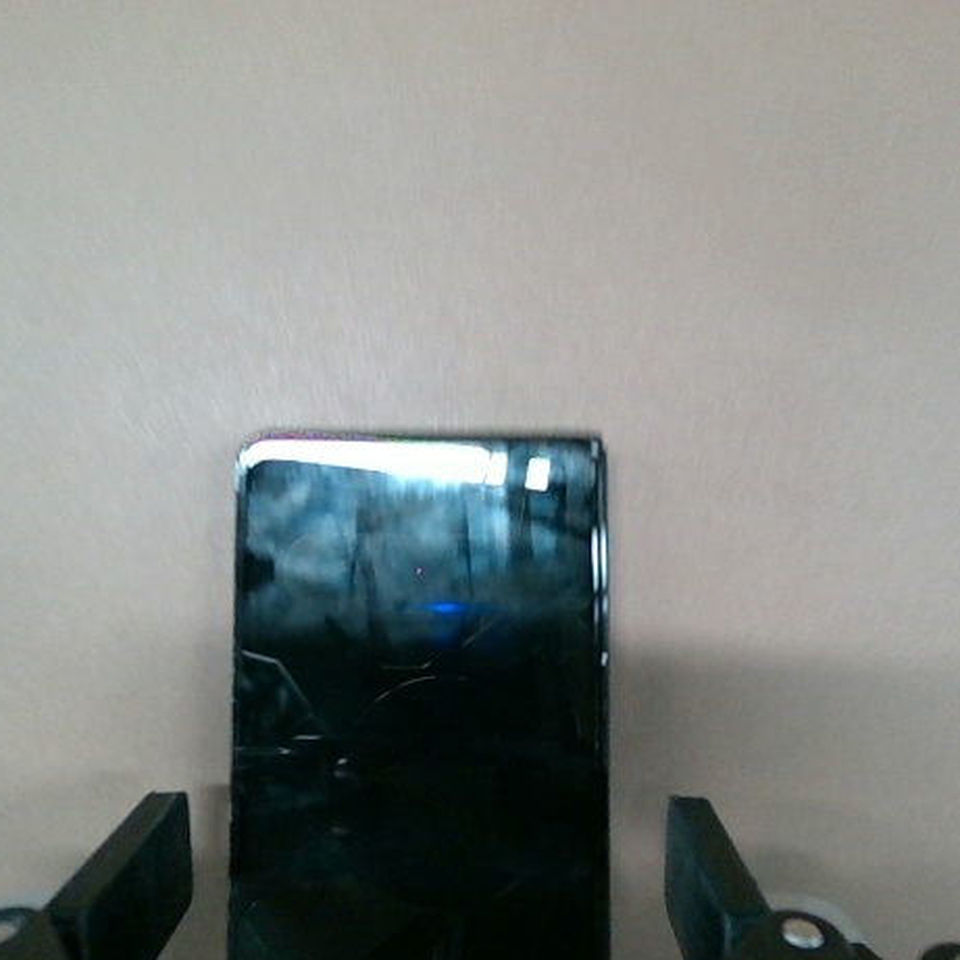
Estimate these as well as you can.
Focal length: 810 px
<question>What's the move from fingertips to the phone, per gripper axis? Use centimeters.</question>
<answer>0.1 cm left, 1.3 cm up, 1.2 cm back.</answer>
